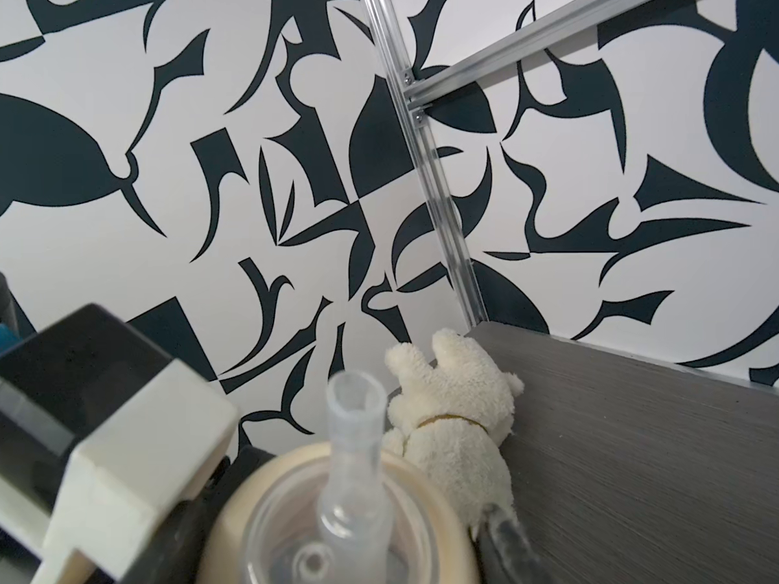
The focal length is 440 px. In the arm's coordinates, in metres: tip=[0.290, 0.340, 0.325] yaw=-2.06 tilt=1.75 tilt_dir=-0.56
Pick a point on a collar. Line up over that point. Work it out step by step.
Collar: pixel (225, 556)
Going straight down, the gripper lands at: (355, 524)
Offset right in the picture ≈ -0.021 m
Offset up in the picture ≈ -0.012 m
Picture right, in the arm's axes = (cos(yaw), sin(yaw)) = (cos(-2.06), sin(-2.06)) = (-0.470, -0.883)
Picture up, in the arm's axes = (-sin(yaw), cos(yaw)) = (0.883, -0.470)
Move = offset right × picture right + offset up × picture up = -0.021 × (-0.470, -0.883) + (-0.012) × (0.883, -0.470) = (-0.001, 0.024) m
Goal = tip + move = (0.290, 0.340) + (-0.001, 0.024) = (0.289, 0.364) m
Distance to move = √((-0.001)² + 0.024²) = 0.024 m
Lined up before the move (within 0.02 m)? 0.024 ≥ 0.02, so no
